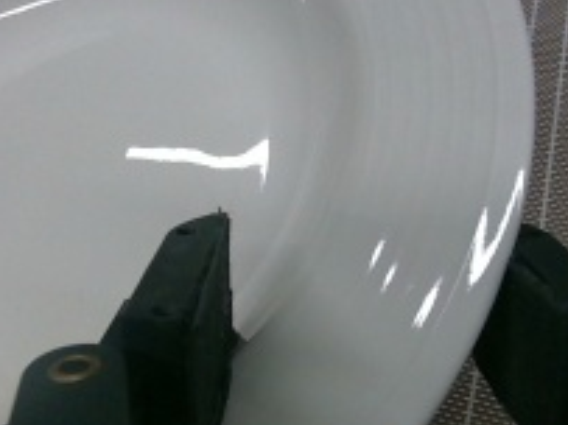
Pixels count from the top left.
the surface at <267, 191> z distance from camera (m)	0.126
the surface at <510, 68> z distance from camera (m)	0.090
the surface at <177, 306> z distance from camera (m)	0.071
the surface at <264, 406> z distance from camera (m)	0.081
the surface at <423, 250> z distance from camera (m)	0.084
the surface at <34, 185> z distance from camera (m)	0.154
